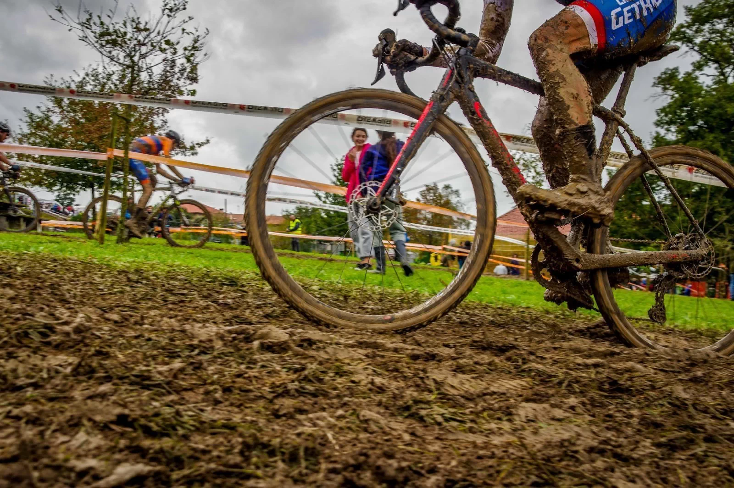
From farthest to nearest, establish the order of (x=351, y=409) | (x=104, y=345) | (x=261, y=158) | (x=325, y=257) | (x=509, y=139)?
1. (x=509, y=139)
2. (x=325, y=257)
3. (x=261, y=158)
4. (x=104, y=345)
5. (x=351, y=409)

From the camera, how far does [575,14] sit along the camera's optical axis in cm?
278

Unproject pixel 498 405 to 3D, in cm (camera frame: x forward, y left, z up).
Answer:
(189, -45, -56)

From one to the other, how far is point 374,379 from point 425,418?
0.96ft

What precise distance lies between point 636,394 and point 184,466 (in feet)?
5.76

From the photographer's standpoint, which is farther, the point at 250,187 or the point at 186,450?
the point at 250,187

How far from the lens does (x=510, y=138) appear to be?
275 inches

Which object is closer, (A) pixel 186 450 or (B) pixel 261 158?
(A) pixel 186 450

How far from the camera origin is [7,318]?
211 centimetres

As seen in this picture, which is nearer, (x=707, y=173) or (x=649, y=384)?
(x=649, y=384)

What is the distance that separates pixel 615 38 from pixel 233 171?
6515 mm

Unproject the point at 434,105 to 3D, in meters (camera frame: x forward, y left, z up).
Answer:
(2.85, -0.35, 0.72)

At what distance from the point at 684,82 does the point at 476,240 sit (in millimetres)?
28567

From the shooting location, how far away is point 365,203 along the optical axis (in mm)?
2793

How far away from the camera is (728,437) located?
183 centimetres

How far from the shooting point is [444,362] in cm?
230

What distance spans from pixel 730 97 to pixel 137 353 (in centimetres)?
2936

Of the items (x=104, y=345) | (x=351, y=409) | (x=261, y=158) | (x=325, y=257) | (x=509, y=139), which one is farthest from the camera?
(x=509, y=139)

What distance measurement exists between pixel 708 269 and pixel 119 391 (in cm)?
342

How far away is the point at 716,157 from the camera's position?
345 cm

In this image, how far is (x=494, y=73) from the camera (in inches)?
116

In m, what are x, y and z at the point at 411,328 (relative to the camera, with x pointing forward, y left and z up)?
(2.74, -0.22, -0.42)

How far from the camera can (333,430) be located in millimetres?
1516
